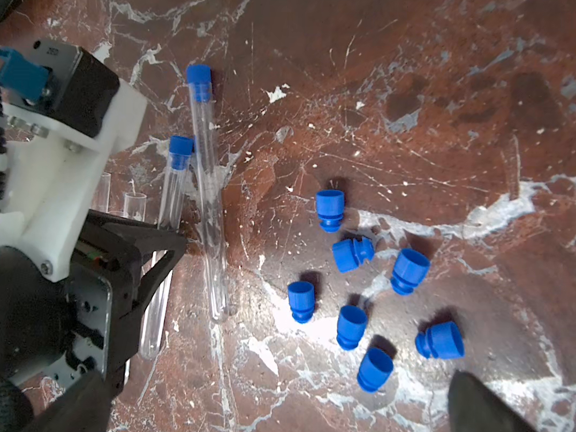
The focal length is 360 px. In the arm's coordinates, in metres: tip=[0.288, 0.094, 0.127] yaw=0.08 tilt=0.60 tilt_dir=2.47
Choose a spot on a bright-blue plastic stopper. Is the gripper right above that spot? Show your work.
Bright-blue plastic stopper: pixel (299, 291)
Going straight down, the gripper lands at: (372, 263)
Error right in the picture ≈ -0.039 m
Error up in the picture ≈ -0.017 m
Picture right, in the arm's axes = (cos(yaw), sin(yaw)) = (cos(0.08), sin(0.08)) = (0.997, 0.080)
Picture up, in the arm's axes = (-sin(yaw), cos(yaw)) = (-0.080, 0.997)
Move = error right × picture right + error up × picture up = -0.039 × (0.997, 0.080) + (-0.017) × (-0.080, 0.997) = (-0.038, -0.020) m
Goal = tip + move = (0.288, 0.094) + (-0.038, -0.020) = (0.250, 0.074) m
Length of the move = √((-0.038)² + (-0.020)²) = 0.043 m
Lined up (within 0.02 m)? 0.043 ≥ 0.02, so no
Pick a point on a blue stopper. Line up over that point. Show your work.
Blue stopper: pixel (438, 342)
Going straight down, the gripper lands at: (372, 263)
Error right in the picture ≈ 0.035 m
Error up in the picture ≈ -0.029 m
Picture right, in the arm's axes = (cos(yaw), sin(yaw)) = (cos(0.08), sin(0.08)) = (0.997, 0.080)
Picture up, in the arm's axes = (-sin(yaw), cos(yaw)) = (-0.080, 0.997)
Move = error right × picture right + error up × picture up = 0.035 × (0.997, 0.080) + (-0.029) × (-0.080, 0.997) = (0.037, -0.026) m
Goal = tip + move = (0.288, 0.094) + (0.037, -0.026) = (0.325, 0.068) m
Length of the move = √(0.037² + (-0.026)²) = 0.045 m
Lined up before the move (within 0.02 m)? 0.045 ≥ 0.02, so no
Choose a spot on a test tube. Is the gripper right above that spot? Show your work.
Test tube: pixel (199, 73)
Going straight down, the gripper lands at: (372, 263)
Error right in the picture ≈ -0.114 m
Error up in the picture ≈ 0.106 m
Picture right, in the arm's axes = (cos(yaw), sin(yaw)) = (cos(0.08), sin(0.08)) = (0.997, 0.080)
Picture up, in the arm's axes = (-sin(yaw), cos(yaw)) = (-0.080, 0.997)
Move = error right × picture right + error up × picture up = -0.114 × (0.997, 0.080) + 0.106 × (-0.080, 0.997) = (-0.122, 0.097) m
Goal = tip + move = (0.288, 0.094) + (-0.122, 0.097) = (0.166, 0.191) m
Length of the move = √((-0.122)² + 0.097²) = 0.156 m
Lined up (within 0.02 m)? 0.156 ≥ 0.02, so no
